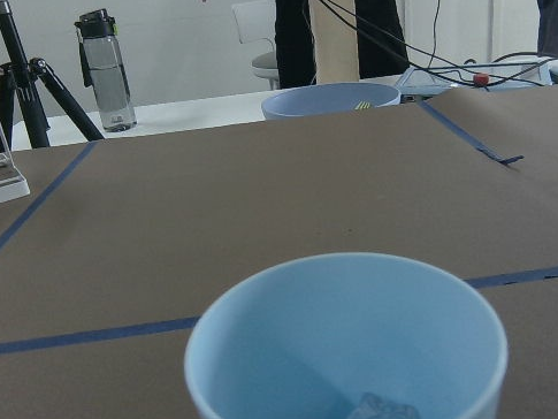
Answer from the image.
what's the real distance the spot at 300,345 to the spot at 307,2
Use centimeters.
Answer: 117 cm
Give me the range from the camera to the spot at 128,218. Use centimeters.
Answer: 43 cm
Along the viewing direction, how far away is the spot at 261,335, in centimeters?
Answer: 17 cm
